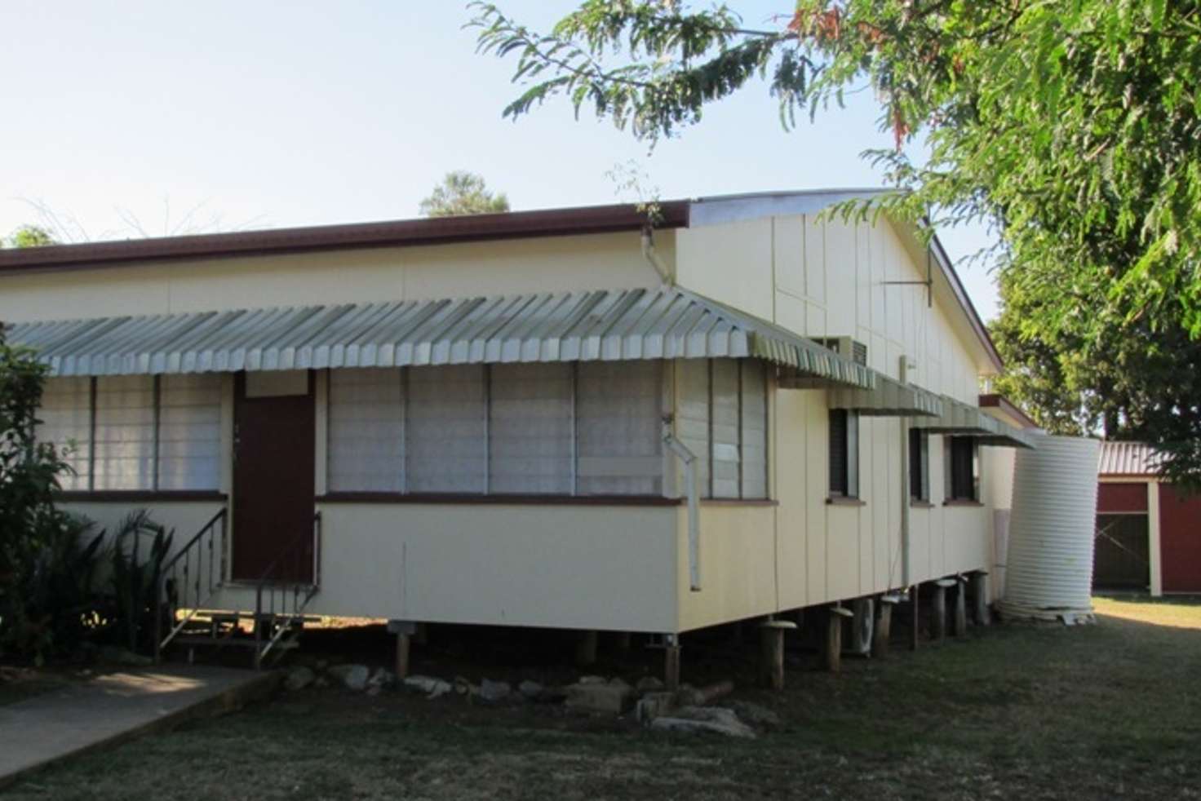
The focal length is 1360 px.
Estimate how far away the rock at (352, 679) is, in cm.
1140.6
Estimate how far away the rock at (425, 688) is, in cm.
1123.4
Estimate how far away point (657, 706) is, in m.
10.227
